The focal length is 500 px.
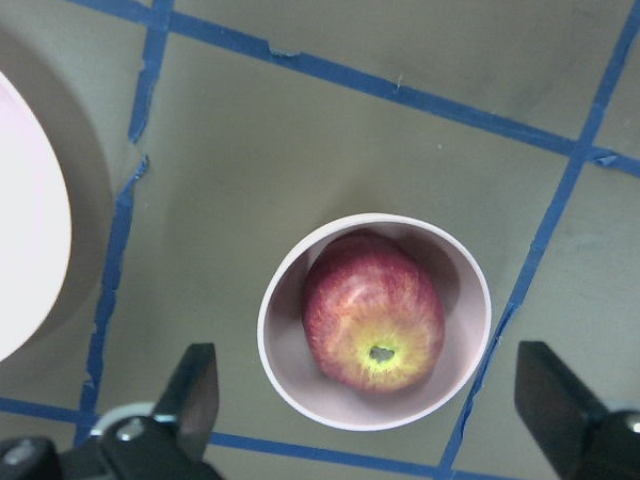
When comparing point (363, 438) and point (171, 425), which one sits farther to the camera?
point (363, 438)

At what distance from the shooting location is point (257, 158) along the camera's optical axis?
10.65 inches

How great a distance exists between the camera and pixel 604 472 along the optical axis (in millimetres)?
80

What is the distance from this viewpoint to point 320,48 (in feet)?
0.840

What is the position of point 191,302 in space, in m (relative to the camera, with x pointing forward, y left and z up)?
(0.293, 0.075, -0.036)

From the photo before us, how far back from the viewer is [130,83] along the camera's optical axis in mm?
253

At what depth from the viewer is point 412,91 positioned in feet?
0.877

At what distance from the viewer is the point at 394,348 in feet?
0.783

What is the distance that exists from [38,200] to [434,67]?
0.215 meters

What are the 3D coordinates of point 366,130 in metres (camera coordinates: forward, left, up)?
(0.272, -0.025, 0.060)

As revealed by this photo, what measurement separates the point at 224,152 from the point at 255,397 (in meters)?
0.155

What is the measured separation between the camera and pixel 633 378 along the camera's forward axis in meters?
0.341

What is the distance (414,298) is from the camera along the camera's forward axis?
234 mm

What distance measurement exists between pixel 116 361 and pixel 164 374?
2.9 centimetres

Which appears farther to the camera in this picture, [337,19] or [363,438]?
[363,438]

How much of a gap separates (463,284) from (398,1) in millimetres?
149

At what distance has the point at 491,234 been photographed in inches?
11.74

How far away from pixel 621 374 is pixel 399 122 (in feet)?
0.776

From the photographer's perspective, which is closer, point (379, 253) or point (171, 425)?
point (171, 425)

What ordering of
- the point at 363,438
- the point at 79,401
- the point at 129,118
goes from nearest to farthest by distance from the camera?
the point at 129,118
the point at 79,401
the point at 363,438

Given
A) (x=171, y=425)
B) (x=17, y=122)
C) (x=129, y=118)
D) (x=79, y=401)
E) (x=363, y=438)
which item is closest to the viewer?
(x=171, y=425)

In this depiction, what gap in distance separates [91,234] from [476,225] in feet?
0.718

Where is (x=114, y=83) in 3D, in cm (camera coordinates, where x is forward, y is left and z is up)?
(25.2, 10.3, 7.9)
